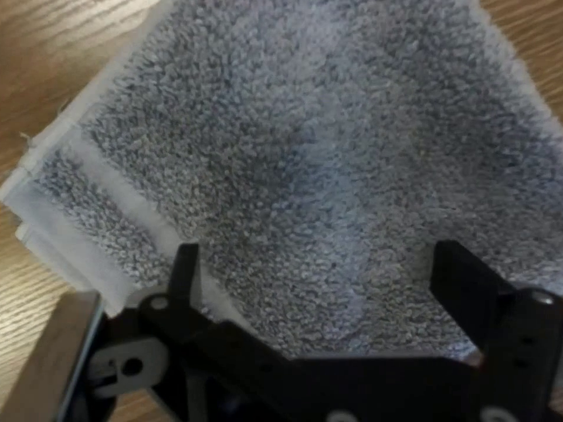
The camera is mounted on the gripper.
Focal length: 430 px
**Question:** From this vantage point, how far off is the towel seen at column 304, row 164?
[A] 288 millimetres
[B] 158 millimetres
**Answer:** B

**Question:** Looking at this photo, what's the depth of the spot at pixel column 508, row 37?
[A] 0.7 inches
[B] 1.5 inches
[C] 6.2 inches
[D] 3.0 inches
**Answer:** C

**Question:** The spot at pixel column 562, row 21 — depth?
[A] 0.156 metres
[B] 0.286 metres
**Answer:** A

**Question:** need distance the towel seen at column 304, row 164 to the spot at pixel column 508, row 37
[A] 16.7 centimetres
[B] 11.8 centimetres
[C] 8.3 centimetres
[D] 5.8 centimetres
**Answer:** C

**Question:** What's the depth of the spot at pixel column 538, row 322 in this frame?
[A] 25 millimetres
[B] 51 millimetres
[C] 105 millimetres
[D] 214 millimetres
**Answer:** C

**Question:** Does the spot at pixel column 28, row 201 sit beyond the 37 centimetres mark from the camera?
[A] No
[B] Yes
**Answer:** A

